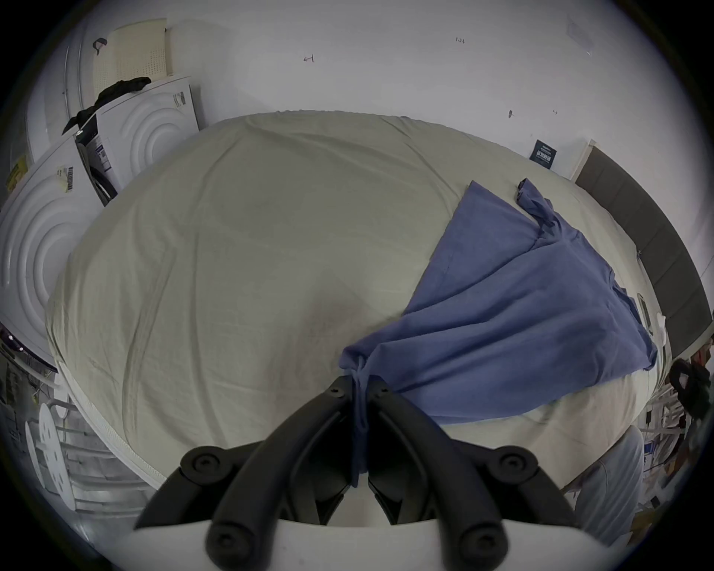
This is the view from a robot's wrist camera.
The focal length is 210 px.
How far back from the lens is the spot at (515, 331) (centimeters)? Tell me briefly.

Roughly 16.0 cm from the viewpoint.

Which object lies further away from the lens, the spot at (197, 290) or the spot at (338, 184)? Tell me briefly.

Probably the spot at (338, 184).

Can you tell me whether the spot at (283, 189) or the spot at (174, 331) is closer to the camera? Tell me briefly.

Looks like the spot at (174, 331).

For this image, determine the depth of the spot at (366, 331). Measure in centimeters. Tell me briefly.

16.7 cm from the camera.

How far is the spot at (338, 184) away from the spot at (515, 331) (centimeters)? Tell me briefly.

They're about 28.6 cm apart.

Can you tell how far the spot at (337, 321) is from the camera (centimeters)? Tell me briefly.

Roughly 17.0 cm.

Straight-line distance, the spot at (197, 290) to the spot at (337, 321) (centimeters)? Tell me briefly.

About 14.7 cm, straight-line.

